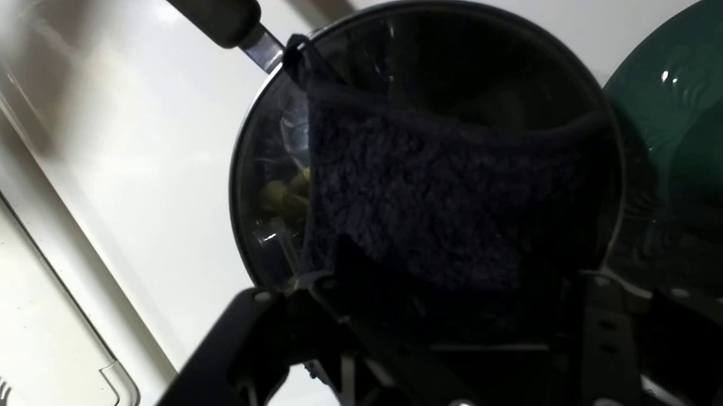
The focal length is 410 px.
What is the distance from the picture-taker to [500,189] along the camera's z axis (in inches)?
5.93

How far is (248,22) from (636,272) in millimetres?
344

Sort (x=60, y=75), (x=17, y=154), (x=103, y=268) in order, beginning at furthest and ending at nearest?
(x=103, y=268), (x=17, y=154), (x=60, y=75)

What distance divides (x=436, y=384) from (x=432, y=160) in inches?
3.56

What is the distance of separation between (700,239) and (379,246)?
30.2 cm

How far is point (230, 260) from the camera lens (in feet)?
1.178

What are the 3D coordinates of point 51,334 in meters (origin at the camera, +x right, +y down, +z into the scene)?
(-0.286, 0.119, 0.381)

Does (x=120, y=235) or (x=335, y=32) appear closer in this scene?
(x=335, y=32)

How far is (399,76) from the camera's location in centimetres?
19.7

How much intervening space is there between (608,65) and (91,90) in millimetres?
372

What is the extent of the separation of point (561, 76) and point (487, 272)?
0.101 metres

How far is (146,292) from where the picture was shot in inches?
14.75

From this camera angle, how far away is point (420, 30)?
187mm

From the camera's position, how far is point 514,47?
0.621ft

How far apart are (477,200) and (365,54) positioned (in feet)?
0.294

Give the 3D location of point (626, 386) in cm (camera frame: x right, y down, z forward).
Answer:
(4.7, 3.2, 7.3)

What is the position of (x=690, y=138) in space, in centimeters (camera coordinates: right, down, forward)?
(22.9, -4.7, 29.0)

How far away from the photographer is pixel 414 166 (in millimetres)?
152

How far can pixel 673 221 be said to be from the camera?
0.318 m

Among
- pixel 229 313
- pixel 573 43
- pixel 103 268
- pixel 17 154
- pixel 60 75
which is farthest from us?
pixel 103 268

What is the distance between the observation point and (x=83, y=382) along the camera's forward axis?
0.403 meters

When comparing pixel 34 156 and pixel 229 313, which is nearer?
pixel 229 313

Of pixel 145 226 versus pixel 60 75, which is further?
pixel 145 226
